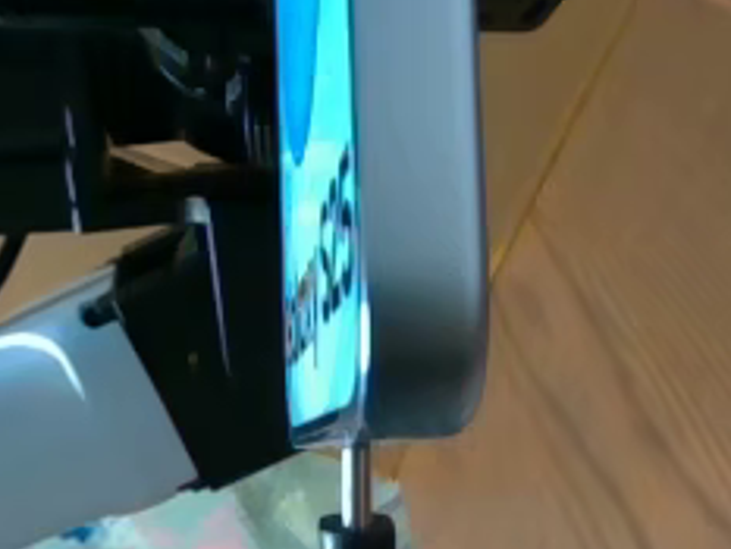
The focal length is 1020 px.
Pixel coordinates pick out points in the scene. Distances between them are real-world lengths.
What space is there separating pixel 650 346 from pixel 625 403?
0.034 m

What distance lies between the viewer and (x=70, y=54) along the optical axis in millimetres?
231

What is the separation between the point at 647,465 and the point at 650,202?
0.171 meters

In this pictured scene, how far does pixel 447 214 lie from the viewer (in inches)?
2.47

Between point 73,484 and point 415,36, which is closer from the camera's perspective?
point 415,36

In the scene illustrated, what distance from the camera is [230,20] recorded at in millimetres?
170

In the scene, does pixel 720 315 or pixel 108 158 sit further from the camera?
pixel 720 315

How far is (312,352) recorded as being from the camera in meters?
0.085

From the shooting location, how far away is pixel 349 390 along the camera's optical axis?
0.217ft

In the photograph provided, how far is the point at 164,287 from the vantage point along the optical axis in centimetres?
24.4

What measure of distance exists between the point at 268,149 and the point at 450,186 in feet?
0.589

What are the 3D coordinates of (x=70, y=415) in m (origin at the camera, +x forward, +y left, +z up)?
(0.245, 0.072, -0.035)

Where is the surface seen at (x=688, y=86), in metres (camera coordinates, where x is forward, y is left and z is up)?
(0.629, -0.192, 0.111)

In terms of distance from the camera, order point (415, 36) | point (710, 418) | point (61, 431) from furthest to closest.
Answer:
point (710, 418), point (61, 431), point (415, 36)

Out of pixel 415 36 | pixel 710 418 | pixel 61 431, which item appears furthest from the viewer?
pixel 710 418

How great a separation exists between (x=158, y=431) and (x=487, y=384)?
0.539m

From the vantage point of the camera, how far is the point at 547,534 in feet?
1.987

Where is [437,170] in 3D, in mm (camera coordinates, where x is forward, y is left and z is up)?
(63, -4, 6)

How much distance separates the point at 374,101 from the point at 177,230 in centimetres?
19.7

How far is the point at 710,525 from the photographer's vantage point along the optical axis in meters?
0.464

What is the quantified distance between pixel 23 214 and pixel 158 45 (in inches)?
2.51

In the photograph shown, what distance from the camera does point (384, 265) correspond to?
0.062 meters
